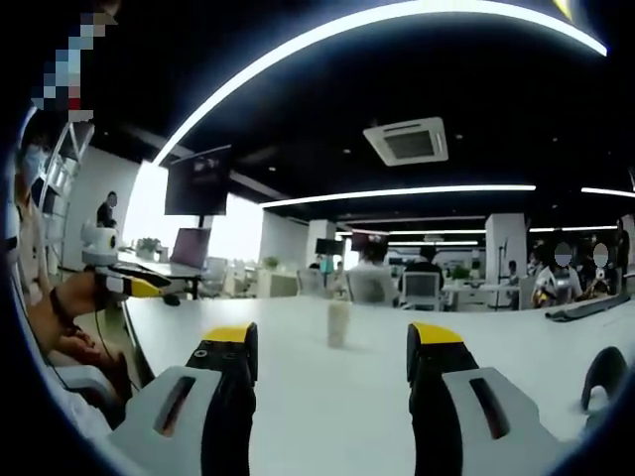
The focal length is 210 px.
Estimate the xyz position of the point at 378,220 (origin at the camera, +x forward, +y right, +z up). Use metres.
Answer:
(5.600, 1.364, 0.305)

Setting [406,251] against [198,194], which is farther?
[406,251]

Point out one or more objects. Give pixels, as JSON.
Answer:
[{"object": "table", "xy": [327, 416]}]

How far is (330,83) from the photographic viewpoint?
1937mm

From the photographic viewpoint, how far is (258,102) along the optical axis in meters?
2.290

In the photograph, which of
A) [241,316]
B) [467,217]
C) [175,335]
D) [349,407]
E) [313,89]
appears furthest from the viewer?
[467,217]

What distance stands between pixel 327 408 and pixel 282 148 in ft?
11.885

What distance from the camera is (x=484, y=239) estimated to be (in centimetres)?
445.5

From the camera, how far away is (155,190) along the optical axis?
11.851ft

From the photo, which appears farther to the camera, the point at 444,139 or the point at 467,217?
the point at 467,217

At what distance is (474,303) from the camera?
2.533 meters

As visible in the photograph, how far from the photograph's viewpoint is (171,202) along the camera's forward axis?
1.080 metres

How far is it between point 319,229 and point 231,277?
2.711 metres

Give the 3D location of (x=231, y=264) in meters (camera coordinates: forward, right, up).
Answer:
(4.312, -2.159, -0.726)

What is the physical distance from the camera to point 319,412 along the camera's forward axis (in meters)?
0.233

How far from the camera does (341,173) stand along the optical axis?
12.825ft

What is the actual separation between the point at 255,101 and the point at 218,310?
8.532ft

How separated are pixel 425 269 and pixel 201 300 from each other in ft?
7.565
